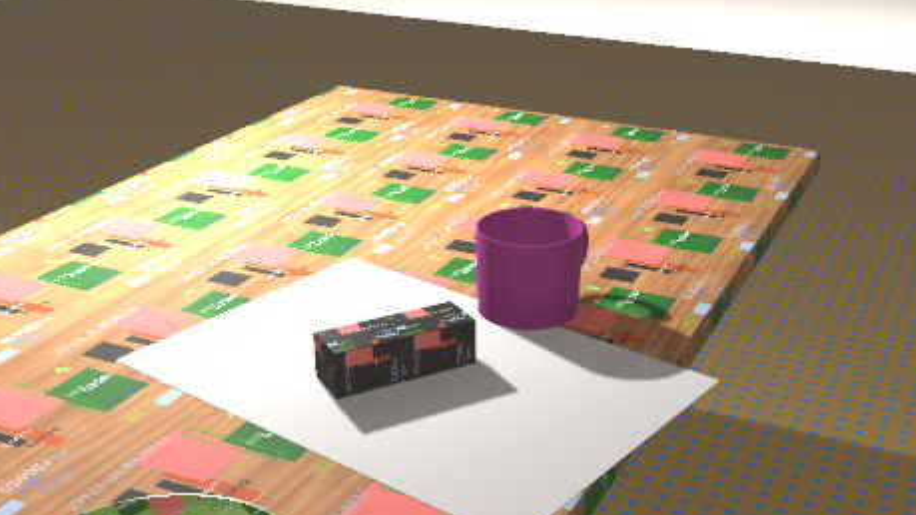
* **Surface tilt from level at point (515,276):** 89°
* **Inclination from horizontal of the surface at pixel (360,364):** 90°
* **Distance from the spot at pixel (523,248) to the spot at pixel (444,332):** 10.6 centimeters
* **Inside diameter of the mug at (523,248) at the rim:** 8.9 centimeters
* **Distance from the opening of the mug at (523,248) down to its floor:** 7.1 centimeters
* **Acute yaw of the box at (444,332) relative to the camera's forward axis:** 62°
